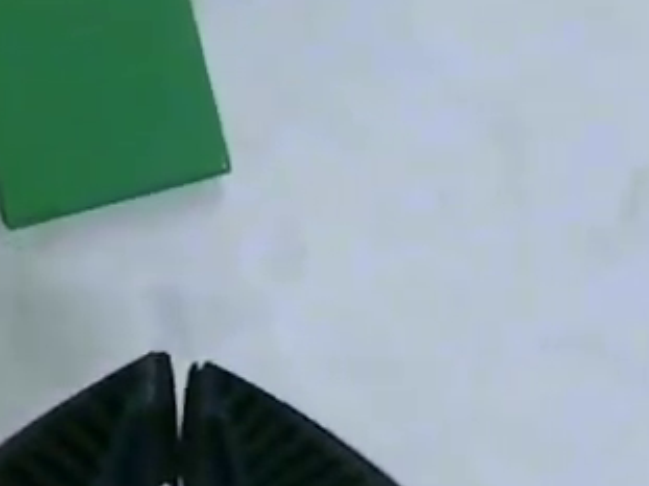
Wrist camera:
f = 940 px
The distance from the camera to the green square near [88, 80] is 14 cm.
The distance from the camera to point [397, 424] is 16 cm.
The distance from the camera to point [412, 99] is 15 cm.
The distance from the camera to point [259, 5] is 15 cm.
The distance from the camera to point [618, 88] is 16 cm.
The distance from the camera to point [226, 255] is 15 cm.
